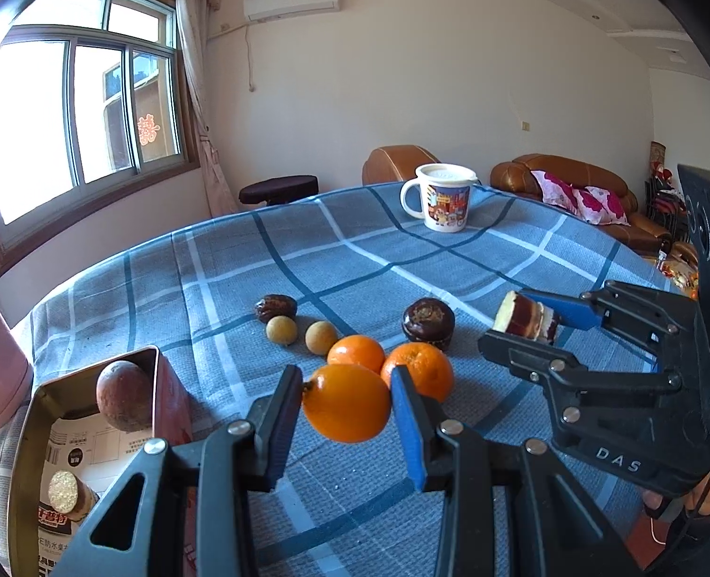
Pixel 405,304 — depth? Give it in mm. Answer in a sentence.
Relative to the camera, pixel 405,304 sits at a depth of 283 mm.
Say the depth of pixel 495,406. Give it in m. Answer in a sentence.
In this image, the depth of pixel 495,406 is roughly 0.169 m.
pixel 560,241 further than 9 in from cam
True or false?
True
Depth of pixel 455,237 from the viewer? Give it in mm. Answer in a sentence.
From where the picture was taken, pixel 455,237 is about 435 mm away.
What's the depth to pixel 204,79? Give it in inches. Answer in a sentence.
The distance from the camera to pixel 204,79 is 66.2 in.
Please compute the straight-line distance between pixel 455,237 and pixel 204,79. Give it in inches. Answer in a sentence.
Measured point to point, pixel 455,237 and pixel 204,79 are 98.4 in apart.
